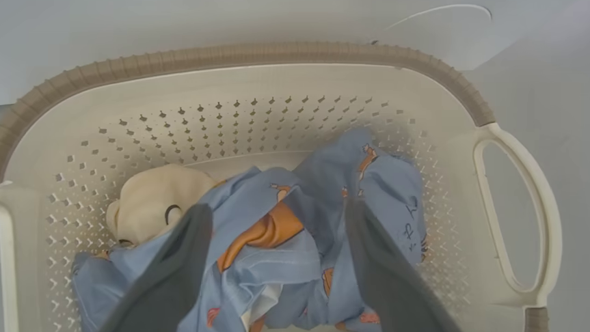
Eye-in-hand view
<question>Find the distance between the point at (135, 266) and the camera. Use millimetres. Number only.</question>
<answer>208</answer>
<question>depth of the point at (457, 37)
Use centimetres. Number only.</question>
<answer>27.5</answer>
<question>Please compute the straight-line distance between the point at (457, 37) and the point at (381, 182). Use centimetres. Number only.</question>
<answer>14.7</answer>
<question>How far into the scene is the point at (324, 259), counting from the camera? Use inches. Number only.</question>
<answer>9.2</answer>
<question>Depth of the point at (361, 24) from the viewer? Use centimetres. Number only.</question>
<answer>22.5</answer>
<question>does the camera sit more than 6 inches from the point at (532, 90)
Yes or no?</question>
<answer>yes</answer>
